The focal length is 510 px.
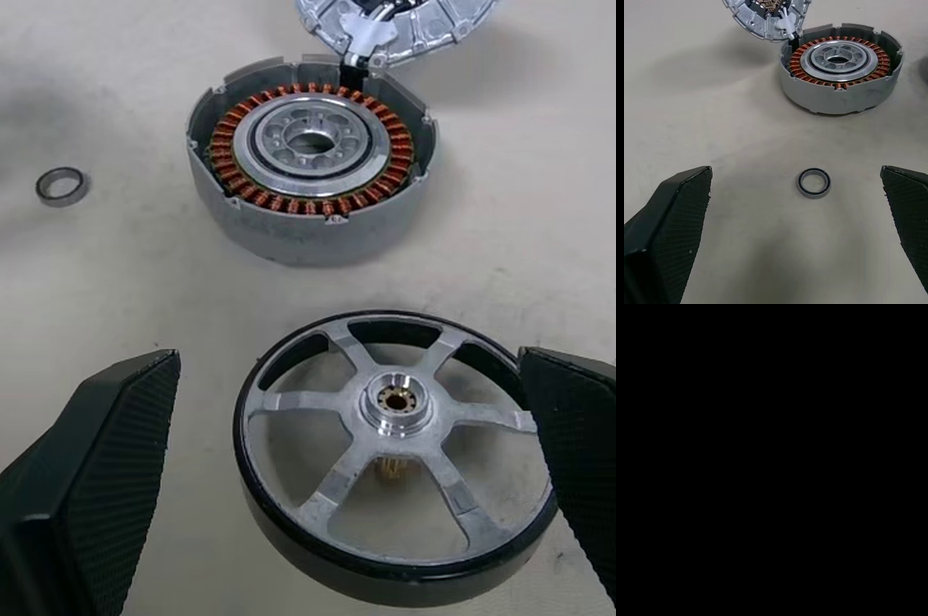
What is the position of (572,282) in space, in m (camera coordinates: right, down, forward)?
(0.098, -0.009, 0.190)

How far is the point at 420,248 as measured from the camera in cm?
19.7

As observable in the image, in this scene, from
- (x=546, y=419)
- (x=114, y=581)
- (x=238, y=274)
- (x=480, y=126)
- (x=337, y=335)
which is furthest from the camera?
(x=480, y=126)

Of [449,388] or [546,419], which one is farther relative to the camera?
[449,388]

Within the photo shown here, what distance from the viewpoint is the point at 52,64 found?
255 millimetres

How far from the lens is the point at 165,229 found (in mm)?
198

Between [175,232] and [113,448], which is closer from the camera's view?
[113,448]

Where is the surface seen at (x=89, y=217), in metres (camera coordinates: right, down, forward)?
(-0.087, -0.036, 0.200)

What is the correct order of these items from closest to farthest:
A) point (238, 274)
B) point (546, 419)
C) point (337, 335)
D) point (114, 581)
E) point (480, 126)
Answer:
point (114, 581) < point (546, 419) < point (337, 335) < point (238, 274) < point (480, 126)

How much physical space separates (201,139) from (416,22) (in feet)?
0.319

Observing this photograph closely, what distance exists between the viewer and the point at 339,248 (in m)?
0.181

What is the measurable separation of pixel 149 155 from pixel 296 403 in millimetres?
142

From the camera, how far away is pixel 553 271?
19.3 centimetres

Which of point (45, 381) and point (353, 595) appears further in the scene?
point (45, 381)

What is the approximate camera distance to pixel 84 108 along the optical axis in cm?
23.6

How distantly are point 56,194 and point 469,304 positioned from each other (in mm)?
170

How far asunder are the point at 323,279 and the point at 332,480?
0.086 meters

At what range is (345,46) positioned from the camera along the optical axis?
0.211 meters

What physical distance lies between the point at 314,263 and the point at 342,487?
0.091 metres

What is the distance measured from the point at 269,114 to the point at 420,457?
0.142 meters

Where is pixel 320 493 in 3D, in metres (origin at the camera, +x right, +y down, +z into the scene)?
(0.003, 0.043, 0.117)

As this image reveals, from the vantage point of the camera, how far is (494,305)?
184 millimetres

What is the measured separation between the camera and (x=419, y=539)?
14.0 cm
